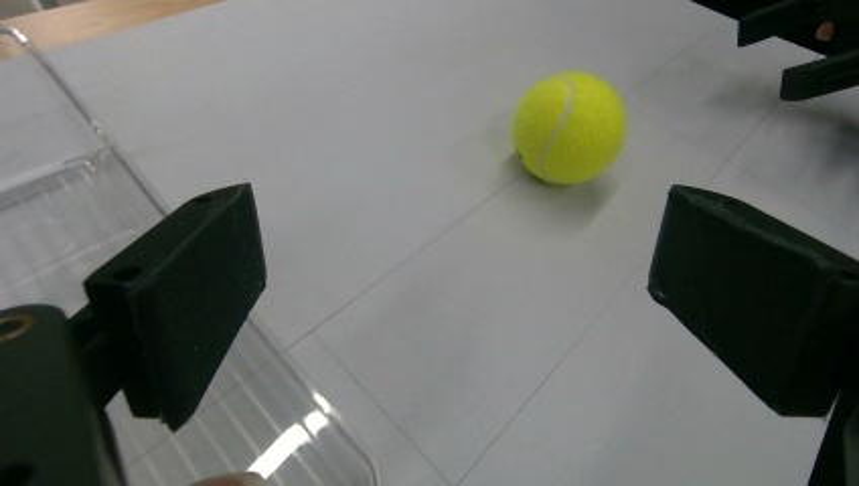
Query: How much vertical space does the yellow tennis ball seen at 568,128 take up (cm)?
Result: 6.5 centimeters
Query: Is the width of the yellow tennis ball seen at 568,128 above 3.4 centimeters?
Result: yes
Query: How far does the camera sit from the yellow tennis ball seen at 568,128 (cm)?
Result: 24.1 centimeters
